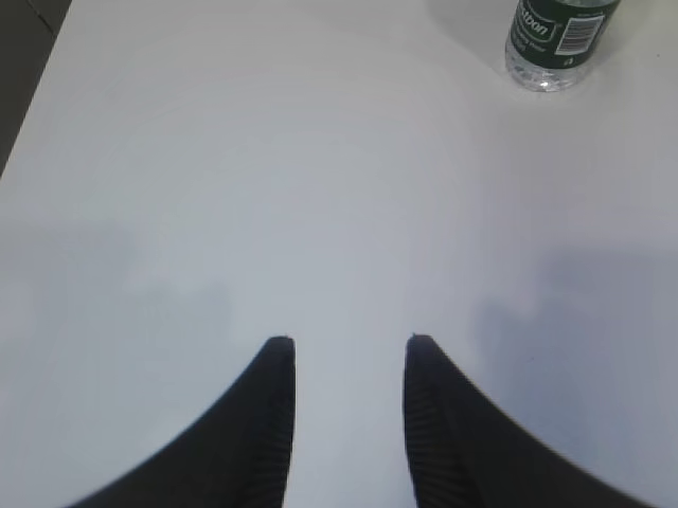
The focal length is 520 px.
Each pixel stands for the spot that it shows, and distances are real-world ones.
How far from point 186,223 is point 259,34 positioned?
0.17 metres

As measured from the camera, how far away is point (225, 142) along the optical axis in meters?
0.38

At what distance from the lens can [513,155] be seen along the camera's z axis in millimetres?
359

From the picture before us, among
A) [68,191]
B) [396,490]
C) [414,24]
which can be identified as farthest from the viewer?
[414,24]

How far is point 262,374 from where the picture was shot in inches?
3.85

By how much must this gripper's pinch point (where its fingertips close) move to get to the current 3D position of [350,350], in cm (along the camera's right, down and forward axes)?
(0.4, 3.6, 19.3)

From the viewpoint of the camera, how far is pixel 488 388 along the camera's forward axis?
0.985 feet

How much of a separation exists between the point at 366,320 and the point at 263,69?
0.695 ft

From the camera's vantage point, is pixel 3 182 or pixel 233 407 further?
pixel 3 182

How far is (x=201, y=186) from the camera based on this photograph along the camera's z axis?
36.5cm

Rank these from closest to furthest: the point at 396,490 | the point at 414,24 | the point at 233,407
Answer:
the point at 233,407
the point at 396,490
the point at 414,24

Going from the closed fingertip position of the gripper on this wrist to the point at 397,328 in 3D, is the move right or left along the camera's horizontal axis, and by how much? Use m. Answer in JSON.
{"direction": "right", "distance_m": 0.033}

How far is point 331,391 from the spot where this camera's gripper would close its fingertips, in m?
0.19

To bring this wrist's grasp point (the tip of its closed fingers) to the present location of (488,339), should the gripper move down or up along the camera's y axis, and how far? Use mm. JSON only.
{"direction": "down", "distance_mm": 28}

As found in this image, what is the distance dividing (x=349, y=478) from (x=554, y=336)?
0.473ft

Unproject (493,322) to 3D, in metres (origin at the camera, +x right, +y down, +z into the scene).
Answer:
(0.093, 0.051, 0.315)

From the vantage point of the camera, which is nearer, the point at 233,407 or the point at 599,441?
the point at 233,407

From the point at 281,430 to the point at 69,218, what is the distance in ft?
1.05

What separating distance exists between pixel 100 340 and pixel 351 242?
0.554ft

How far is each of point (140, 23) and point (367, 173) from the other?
234mm

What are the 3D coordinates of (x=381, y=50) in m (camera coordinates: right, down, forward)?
(0.033, -0.145, 0.402)

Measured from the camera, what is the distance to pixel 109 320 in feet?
1.09

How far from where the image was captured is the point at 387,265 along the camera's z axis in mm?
333

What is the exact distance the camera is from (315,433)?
29.8cm

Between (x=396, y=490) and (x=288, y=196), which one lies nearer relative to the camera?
(x=396, y=490)

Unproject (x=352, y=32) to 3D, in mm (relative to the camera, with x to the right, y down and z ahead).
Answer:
(10, -162, 411)

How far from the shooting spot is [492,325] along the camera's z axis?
0.31 metres
